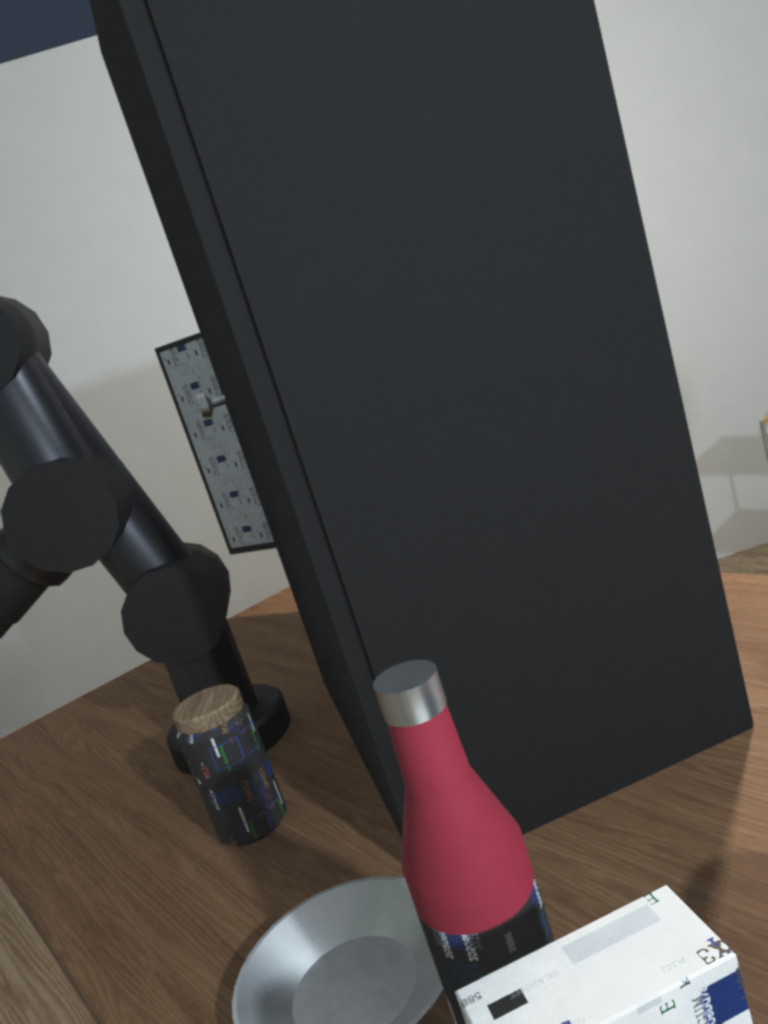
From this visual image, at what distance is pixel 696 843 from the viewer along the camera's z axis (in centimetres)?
53.3

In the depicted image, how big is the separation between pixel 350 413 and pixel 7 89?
2860 mm

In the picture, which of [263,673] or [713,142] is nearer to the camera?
[263,673]

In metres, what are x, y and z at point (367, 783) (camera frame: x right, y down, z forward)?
(-0.015, 0.244, 0.724)

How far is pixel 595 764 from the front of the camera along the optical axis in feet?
1.97

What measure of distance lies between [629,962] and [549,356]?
375 millimetres

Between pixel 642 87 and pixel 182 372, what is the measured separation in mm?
2467

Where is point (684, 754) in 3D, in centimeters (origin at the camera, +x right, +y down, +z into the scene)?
(23.1, 18.7, 61.9)

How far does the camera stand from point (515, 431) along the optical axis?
544 millimetres

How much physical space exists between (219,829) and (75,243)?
2630 millimetres

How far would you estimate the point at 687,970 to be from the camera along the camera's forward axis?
0.851 feet

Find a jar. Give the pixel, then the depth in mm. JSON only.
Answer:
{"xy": [229, 765], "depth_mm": 667}

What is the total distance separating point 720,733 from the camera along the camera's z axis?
0.62 m

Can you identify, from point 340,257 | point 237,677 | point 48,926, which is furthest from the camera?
point 237,677

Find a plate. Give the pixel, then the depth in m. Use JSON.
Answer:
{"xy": [341, 961], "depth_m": 0.523}

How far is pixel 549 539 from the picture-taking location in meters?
0.56

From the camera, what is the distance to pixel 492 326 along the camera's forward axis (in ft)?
1.73

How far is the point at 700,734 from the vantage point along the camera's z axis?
62.0 cm

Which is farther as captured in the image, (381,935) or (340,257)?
(381,935)
